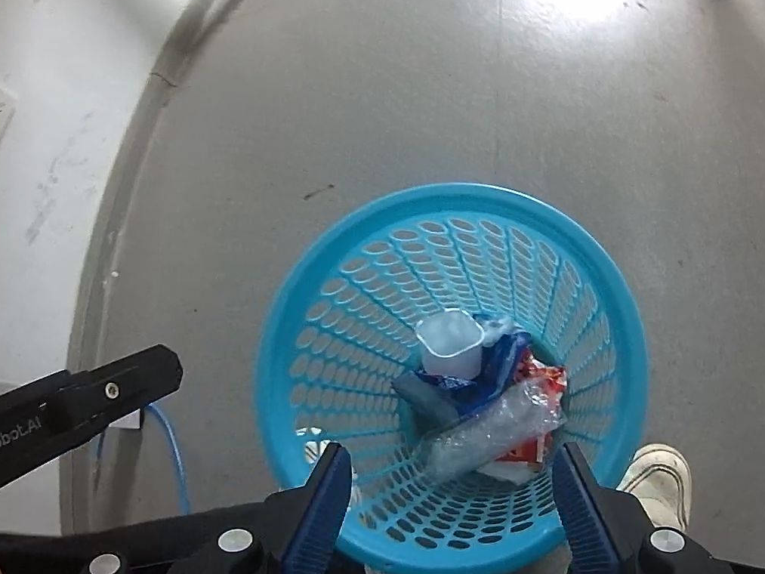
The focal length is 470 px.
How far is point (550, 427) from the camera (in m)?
0.41
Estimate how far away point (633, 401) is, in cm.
26.6
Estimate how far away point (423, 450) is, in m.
0.46
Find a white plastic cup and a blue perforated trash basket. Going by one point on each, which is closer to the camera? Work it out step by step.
White plastic cup: pixel (451, 337), depth ≈ 47.9 cm
Blue perforated trash basket: pixel (422, 251), depth ≈ 38.1 cm
Compare the depths: 38.1 < 47.9
Closer to the camera: blue perforated trash basket
